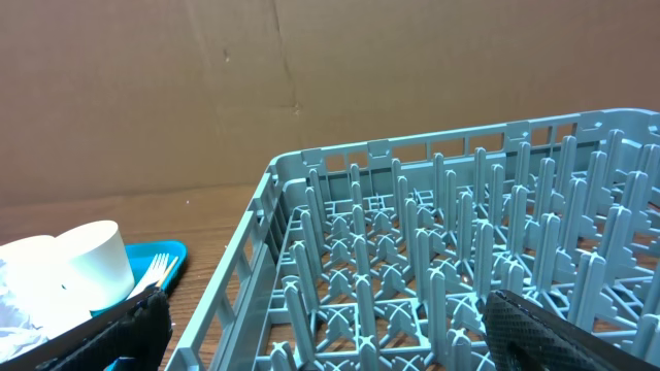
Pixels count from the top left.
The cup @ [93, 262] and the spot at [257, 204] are 183 mm apart.
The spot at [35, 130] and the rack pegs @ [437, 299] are 831 mm apart.
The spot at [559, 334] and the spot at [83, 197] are 903 mm apart.
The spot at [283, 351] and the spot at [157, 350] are 170 mm apart.
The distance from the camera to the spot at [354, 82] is 559 mm.
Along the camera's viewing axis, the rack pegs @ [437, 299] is 242 mm out.
